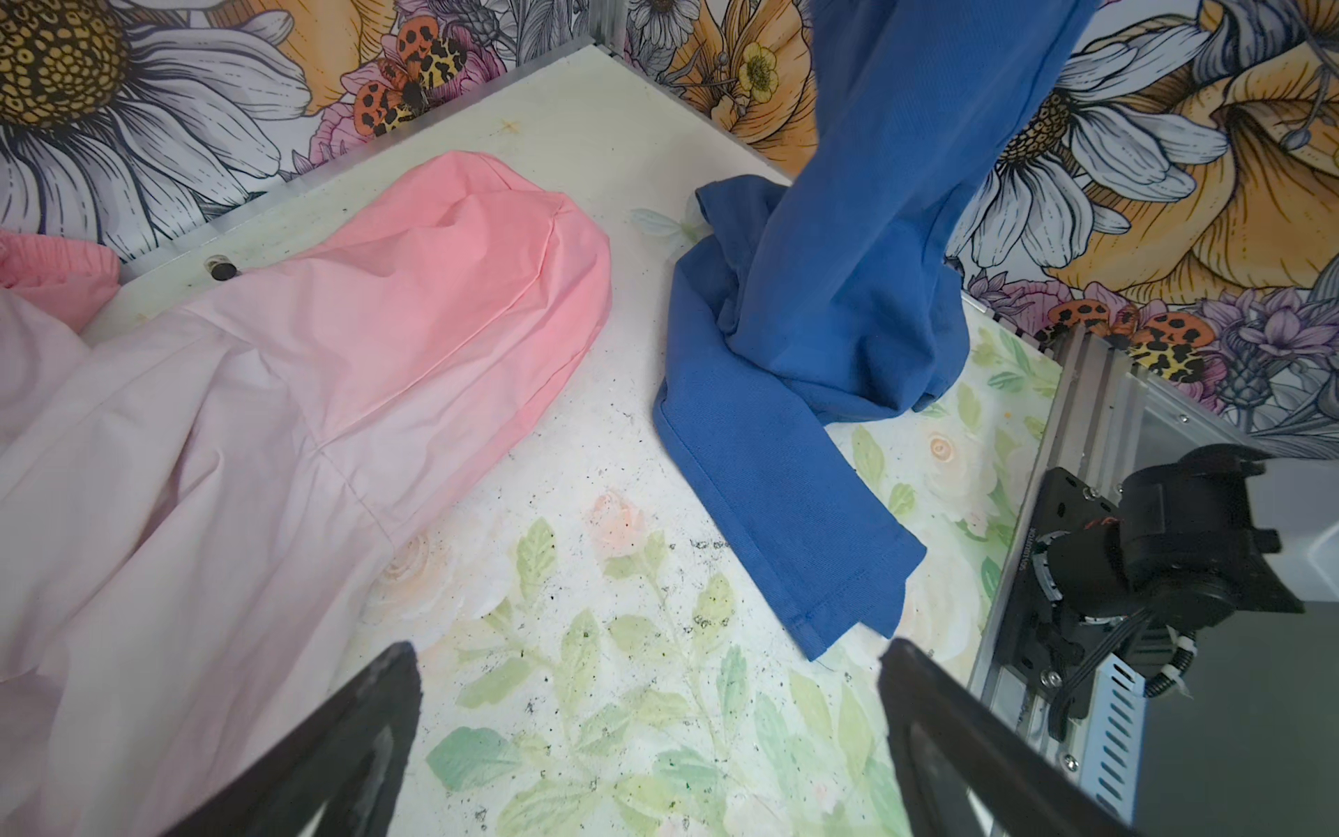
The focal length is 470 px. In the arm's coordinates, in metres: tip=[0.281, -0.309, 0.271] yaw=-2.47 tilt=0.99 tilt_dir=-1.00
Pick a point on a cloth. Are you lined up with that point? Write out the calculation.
Cloth: at (816, 306)
Going straight down, the gripper lands at: (594, 688)
Error right in the image: about 0.147 m
Error up in the image: about 0.228 m
Image right, in the arm's axes = (cos(yaw), sin(yaw)) = (cos(-2.47), sin(-2.47)) = (-0.783, -0.622)
Image up, in the arm's axes = (-sin(yaw), cos(yaw)) = (0.622, -0.783)
Move = error right * image right + error up * image up = 0.147 * (-0.783, -0.622) + 0.228 * (0.622, -0.783) = (0.027, -0.270) m
New position = tip + move = (0.281, -0.309) + (0.027, -0.270) = (0.308, -0.579) m
Length of the move = sqrt(0.027^2 + (-0.270)^2) = 0.271 m
Lined up (within 0.02 m)? 0.271 >= 0.02, so no
